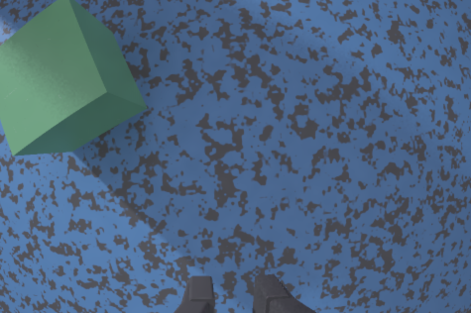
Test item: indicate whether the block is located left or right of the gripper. left
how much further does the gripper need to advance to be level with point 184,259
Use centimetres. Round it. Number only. 6
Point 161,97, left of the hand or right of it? left
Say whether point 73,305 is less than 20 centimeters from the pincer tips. Yes
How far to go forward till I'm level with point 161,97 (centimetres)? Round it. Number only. 6
